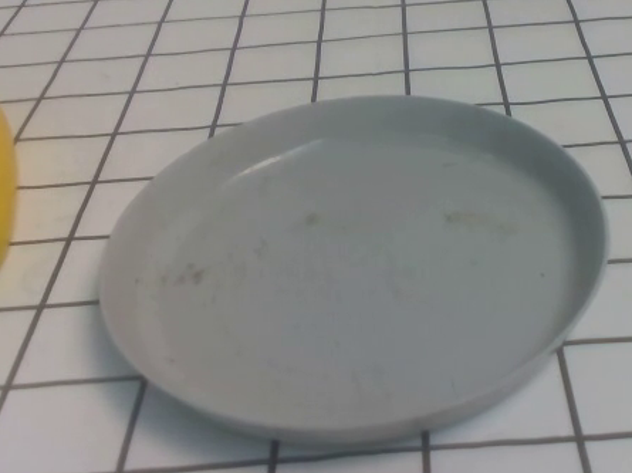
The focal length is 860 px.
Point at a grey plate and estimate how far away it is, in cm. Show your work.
Pixel: (342, 266)
Edge pixels: (100, 271), (604, 271)
Size in pixels = 604 - 100 = 504 px
Real size ≈ 18.5 cm
Distance from the camera = focal length * real size / size in pixels = 860 * 18.5 / 504 = 31.6 cm
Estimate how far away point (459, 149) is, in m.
0.386
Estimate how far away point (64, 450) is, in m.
0.276
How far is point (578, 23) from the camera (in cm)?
48.4
